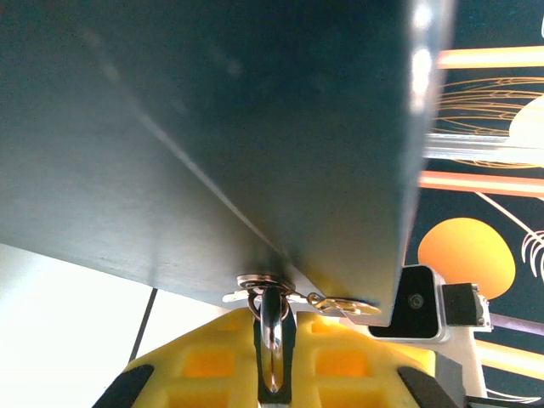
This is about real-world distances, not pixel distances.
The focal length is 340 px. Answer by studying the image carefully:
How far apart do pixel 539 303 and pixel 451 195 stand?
259 mm

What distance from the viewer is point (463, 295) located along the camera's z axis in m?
0.191

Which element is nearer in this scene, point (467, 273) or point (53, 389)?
point (53, 389)

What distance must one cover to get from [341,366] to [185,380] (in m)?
0.033

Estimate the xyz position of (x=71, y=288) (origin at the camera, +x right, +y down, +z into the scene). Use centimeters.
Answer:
(-6.3, 2.6, 10.6)

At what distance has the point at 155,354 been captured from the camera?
0.068m

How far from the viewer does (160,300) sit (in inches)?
5.79

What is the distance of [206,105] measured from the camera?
3.8 cm

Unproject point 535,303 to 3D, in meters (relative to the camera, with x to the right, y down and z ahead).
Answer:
(0.504, 0.184, 0.632)

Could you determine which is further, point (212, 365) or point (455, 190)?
point (455, 190)

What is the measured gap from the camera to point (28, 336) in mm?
95

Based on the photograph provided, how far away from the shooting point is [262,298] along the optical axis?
82 millimetres

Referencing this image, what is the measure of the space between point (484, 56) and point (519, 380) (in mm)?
569

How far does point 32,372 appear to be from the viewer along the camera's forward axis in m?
0.097

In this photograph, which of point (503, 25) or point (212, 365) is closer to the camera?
point (212, 365)

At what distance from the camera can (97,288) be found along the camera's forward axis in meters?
0.115

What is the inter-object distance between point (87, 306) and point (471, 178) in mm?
819
